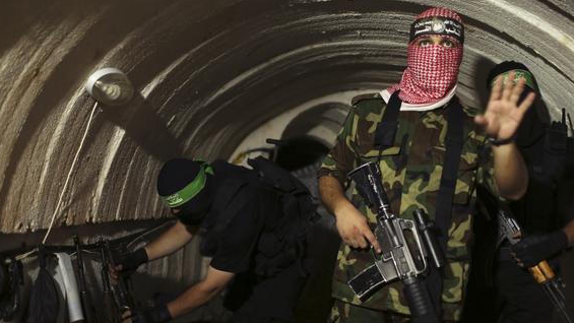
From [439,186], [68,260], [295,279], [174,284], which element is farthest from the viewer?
[174,284]

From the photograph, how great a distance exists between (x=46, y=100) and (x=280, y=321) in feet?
6.97

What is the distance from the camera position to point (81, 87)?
10.00 feet

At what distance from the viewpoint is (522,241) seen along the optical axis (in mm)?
3430

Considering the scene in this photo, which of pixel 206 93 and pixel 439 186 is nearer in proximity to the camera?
pixel 439 186

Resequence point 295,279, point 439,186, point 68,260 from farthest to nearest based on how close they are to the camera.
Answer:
1. point 295,279
2. point 68,260
3. point 439,186

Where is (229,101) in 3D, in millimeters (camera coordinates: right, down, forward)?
(-460, -480, 4832)

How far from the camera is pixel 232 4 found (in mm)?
3407

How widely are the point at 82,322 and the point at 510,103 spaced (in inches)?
98.6

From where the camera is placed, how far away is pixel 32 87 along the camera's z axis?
2.68m

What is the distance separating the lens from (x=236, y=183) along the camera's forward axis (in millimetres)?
3698

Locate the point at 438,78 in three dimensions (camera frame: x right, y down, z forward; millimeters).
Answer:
(703, -384, 2841)

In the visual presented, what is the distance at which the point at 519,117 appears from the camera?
231 cm

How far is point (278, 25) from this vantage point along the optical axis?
3926 millimetres

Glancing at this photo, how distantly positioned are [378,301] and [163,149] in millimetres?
2173

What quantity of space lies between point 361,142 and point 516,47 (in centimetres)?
130

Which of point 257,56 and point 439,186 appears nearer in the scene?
point 439,186

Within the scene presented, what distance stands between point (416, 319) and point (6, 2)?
2102 millimetres

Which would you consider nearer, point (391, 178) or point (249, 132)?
point (391, 178)

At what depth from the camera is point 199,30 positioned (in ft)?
11.6

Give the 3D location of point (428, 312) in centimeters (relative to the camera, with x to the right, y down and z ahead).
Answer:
(62, 66, 267)

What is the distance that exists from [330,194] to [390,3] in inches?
54.2

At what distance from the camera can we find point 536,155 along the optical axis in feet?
11.2
